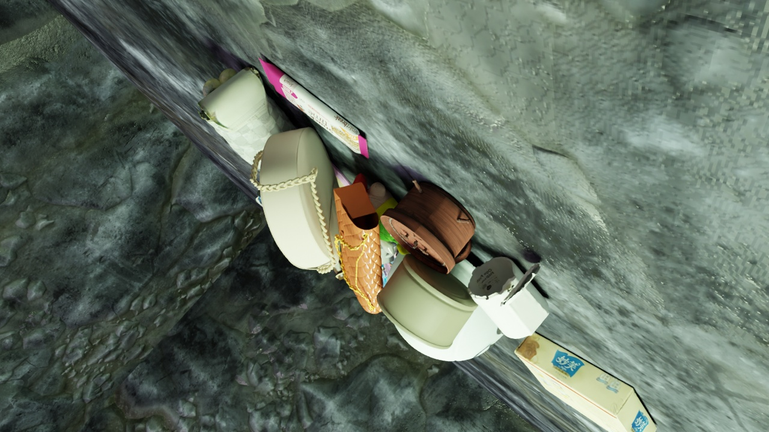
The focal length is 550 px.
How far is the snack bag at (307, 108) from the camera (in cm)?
78.7
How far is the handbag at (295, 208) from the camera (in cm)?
88.8
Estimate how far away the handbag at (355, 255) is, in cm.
82.3
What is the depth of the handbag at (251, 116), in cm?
93.2
